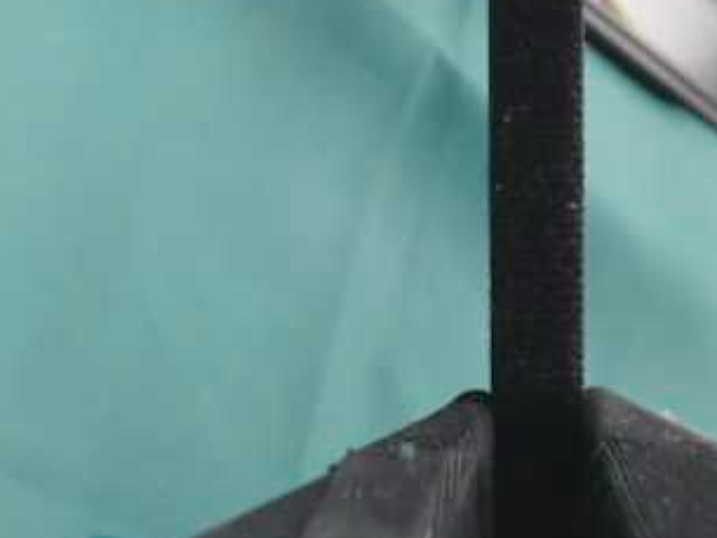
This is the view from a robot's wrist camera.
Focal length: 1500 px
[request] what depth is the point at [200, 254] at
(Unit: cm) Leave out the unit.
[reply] 45.0
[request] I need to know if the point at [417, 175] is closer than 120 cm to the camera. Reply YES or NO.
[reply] YES
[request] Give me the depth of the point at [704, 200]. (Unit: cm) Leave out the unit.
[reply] 65.4
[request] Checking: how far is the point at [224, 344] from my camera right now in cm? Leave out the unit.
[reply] 43.6
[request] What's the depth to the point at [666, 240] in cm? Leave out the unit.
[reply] 60.8
